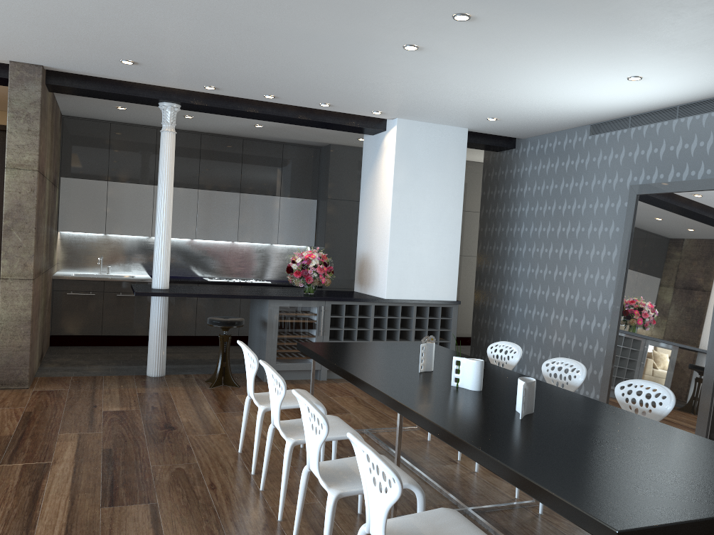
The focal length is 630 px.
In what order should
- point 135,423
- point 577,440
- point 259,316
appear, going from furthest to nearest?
1. point 259,316
2. point 135,423
3. point 577,440

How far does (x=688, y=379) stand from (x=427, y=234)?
10.3ft

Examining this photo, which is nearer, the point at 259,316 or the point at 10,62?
the point at 10,62

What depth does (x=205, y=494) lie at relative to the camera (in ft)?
12.3

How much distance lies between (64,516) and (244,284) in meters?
5.62

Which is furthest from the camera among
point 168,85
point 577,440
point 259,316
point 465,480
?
point 259,316

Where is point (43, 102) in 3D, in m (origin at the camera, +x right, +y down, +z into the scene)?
(-2.98, -1.57, 6.01)

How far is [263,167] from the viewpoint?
9.31 meters

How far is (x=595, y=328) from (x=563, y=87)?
8.57 feet

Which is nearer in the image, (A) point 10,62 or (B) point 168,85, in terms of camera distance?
(A) point 10,62

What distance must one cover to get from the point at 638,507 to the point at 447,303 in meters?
5.47

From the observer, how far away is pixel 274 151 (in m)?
9.36

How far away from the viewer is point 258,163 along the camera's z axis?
30.4 ft

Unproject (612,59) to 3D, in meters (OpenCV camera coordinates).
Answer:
(1.86, -1.52, 4.59)

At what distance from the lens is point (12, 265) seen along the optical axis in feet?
19.0

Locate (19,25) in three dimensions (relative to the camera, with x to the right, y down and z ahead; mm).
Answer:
(-2501, -1792, 4682)

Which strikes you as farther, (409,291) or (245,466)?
(409,291)

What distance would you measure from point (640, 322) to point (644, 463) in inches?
147

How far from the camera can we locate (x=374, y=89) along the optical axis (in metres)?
5.90

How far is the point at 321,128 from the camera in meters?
7.50

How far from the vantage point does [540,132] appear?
293 inches

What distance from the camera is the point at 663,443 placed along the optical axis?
281 centimetres

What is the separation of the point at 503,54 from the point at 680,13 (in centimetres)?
125
